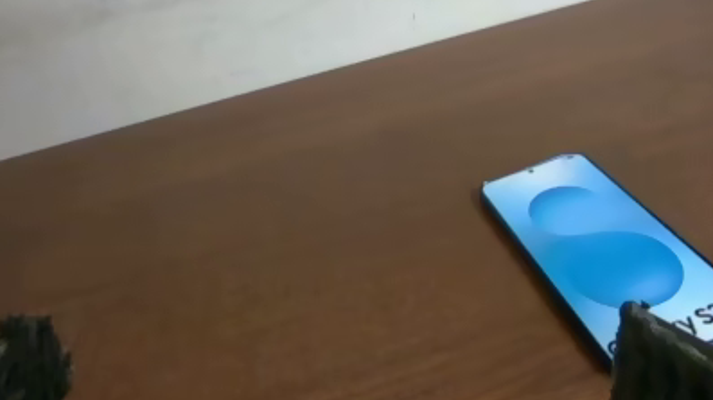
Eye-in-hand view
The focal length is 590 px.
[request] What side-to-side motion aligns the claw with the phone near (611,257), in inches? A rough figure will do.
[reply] 6 in to the right, roughly.
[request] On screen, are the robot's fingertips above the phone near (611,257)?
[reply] No.
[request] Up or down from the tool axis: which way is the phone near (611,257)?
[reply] Go down.
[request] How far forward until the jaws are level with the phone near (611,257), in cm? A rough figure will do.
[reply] About 18 cm along the axis.
